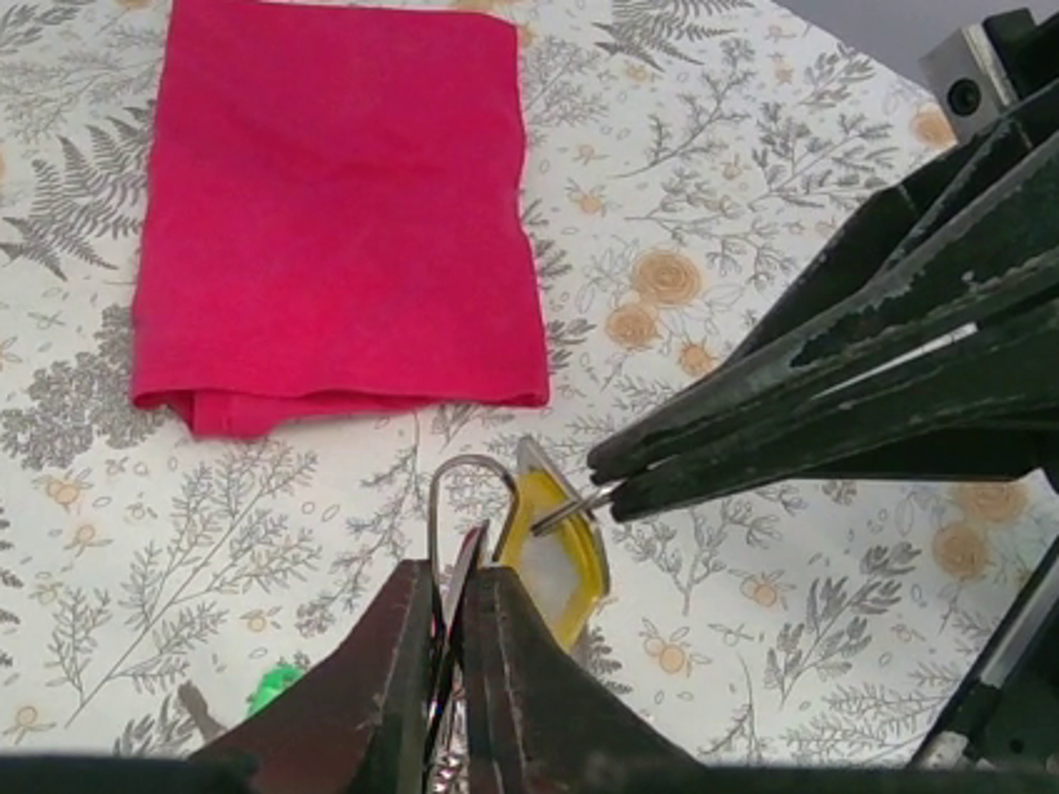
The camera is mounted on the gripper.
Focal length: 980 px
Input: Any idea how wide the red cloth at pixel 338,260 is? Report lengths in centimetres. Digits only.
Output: 20.4
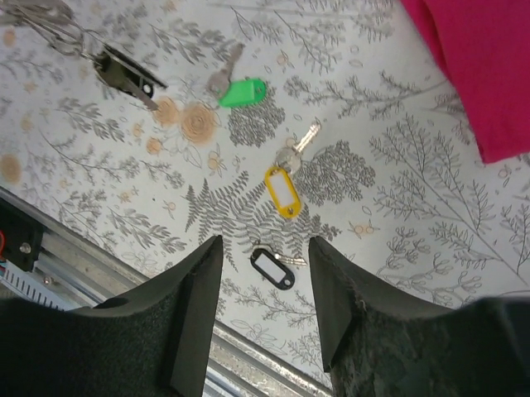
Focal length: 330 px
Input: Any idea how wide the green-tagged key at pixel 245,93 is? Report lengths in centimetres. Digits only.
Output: 2.3
